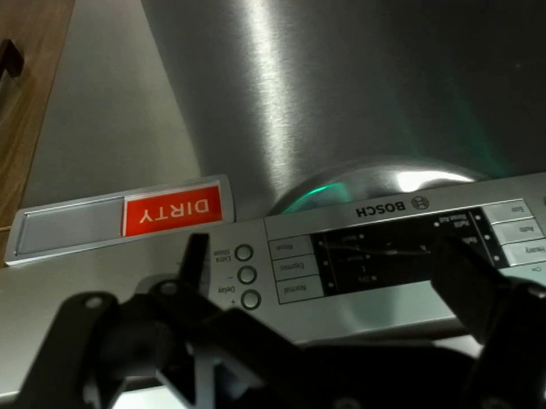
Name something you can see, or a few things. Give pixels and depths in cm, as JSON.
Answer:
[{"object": "red DIRTY sign", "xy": [173, 210], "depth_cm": 32.1}, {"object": "black display", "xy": [388, 250], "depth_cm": 28.6}, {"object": "dish washing machine", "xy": [359, 103], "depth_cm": 39.6}, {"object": "larger round button", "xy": [251, 300], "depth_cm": 27.0}]

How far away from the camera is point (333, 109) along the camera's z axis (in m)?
0.39

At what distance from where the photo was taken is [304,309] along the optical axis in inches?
10.52

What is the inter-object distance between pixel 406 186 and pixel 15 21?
597 millimetres

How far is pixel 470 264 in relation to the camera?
142mm

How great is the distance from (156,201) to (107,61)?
23.4cm

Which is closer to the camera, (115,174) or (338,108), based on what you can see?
(115,174)

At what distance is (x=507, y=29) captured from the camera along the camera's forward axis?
455 millimetres

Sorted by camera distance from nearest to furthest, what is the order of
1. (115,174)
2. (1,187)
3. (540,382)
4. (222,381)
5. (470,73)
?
(540,382) < (222,381) < (115,174) < (1,187) < (470,73)

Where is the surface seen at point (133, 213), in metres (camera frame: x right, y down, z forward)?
(-0.109, 0.007, 0.319)

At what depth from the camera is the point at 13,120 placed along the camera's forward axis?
443mm

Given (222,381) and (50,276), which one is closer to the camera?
(222,381)

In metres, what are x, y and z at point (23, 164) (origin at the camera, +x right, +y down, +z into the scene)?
(-0.250, -0.040, 0.399)

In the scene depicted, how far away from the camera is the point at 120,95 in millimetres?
423

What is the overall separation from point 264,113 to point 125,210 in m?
0.16

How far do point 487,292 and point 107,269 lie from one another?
0.789 feet

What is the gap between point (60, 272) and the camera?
0.29 m

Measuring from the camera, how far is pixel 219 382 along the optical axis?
9.9cm
